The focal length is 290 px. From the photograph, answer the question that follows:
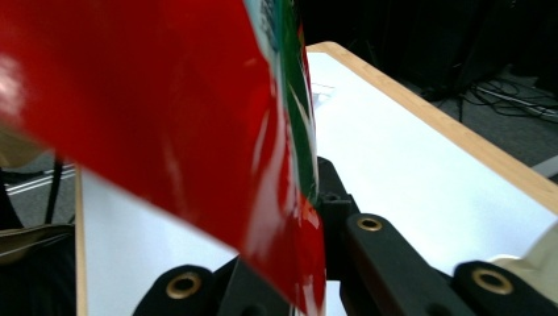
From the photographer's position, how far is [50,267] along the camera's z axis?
1.233 feet

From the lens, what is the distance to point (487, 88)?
169.9cm

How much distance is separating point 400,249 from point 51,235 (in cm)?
52.1

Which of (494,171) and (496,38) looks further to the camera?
(496,38)

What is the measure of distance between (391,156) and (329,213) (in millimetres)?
362

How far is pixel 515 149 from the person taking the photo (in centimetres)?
134.2

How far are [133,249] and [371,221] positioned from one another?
1.051 feet

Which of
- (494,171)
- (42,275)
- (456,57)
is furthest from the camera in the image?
(456,57)

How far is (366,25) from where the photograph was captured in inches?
56.97

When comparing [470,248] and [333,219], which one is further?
[470,248]

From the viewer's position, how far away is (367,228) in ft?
0.23

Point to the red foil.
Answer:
(198, 132)

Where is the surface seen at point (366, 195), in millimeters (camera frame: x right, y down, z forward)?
(112, 48, 364)

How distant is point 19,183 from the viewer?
129.2 centimetres

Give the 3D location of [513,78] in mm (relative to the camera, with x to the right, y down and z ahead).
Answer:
(1478, -500, 1782)

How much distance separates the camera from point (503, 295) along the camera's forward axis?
0.05 meters

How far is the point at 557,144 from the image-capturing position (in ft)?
4.45

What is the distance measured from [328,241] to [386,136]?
15.53 inches
